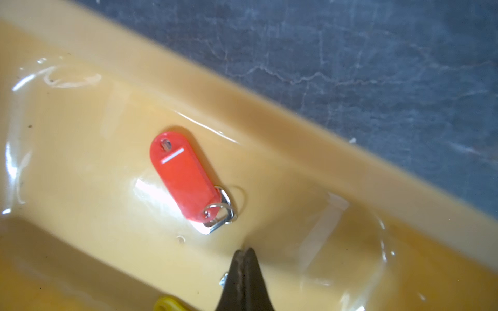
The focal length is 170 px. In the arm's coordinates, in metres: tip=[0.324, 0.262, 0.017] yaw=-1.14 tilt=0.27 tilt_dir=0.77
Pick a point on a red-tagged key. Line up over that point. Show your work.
Red-tagged key: at (192, 190)
Going straight down, the gripper lands at: (245, 249)
Gap right in the picture ≈ -0.028 m
Gap up in the picture ≈ 0.033 m
Picture right, in the arm's axes = (cos(yaw), sin(yaw)) = (cos(-1.14), sin(-1.14)) = (0.418, -0.909)
Picture up, in the arm's axes = (-sin(yaw), cos(yaw)) = (0.909, 0.418)
Move = gap right × picture right + gap up × picture up = -0.028 × (0.418, -0.909) + 0.033 × (0.909, 0.418) = (0.018, 0.039) m
Goal = tip + move = (0.324, 0.262) + (0.018, 0.039) = (0.342, 0.301) m
Length of the move = √(0.018² + 0.039²) = 0.043 m
Lined up to begin with (within 0.02 m)? 0.043 ≥ 0.02, so no
